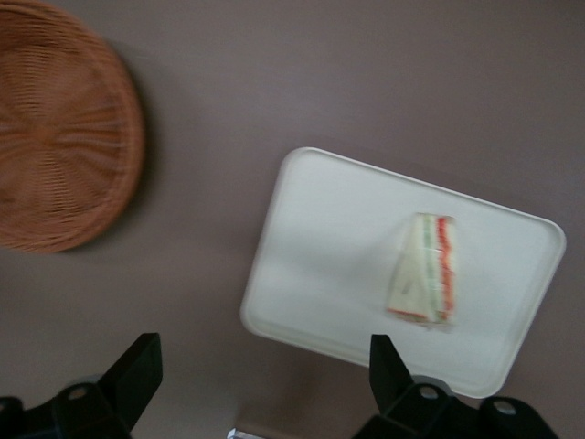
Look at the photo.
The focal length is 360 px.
- Compute the depth of the reddish-brown wicker basket at (55, 128) in camera coordinates. Give it in centimetres.
- 45.7 cm.
- dist the cream tray at (329, 256) to the spot at pixel (304, 129)? Give it in centimetres.
- 17.0 cm.
- Please report the distance between the lens and the sandwich at (425, 269). Give it in centimetres.
- 46.0 cm.
- Could you estimate how far the cream tray at (329, 256) is from the camera? Give it in centimetres.
- 47.9 cm.
